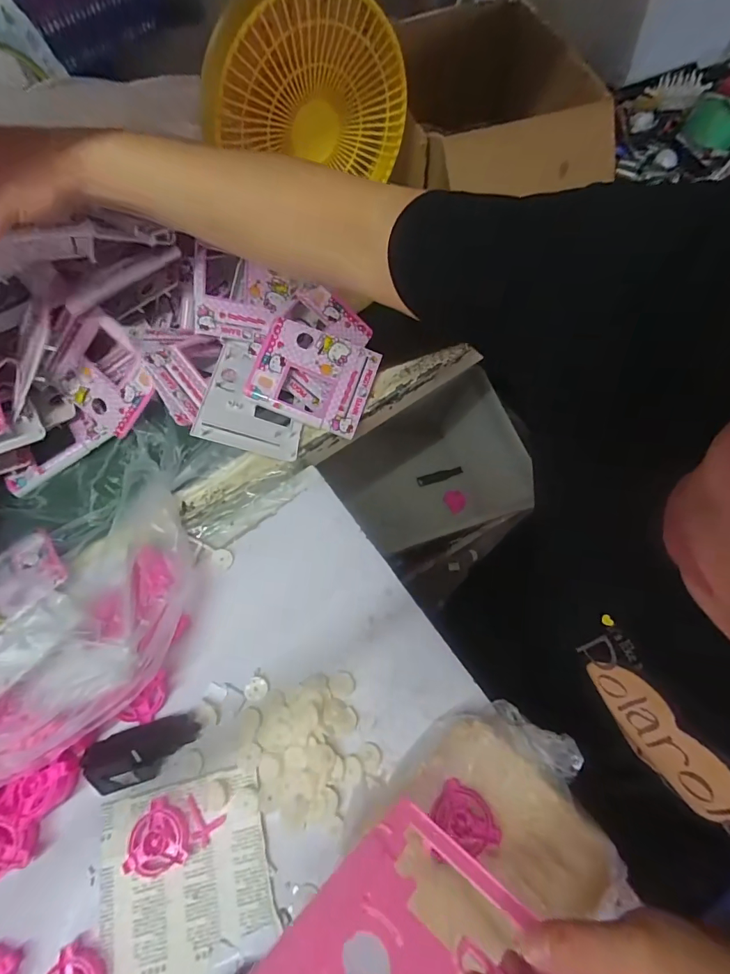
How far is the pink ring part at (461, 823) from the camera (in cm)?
36.5
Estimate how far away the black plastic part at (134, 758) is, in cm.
40.0
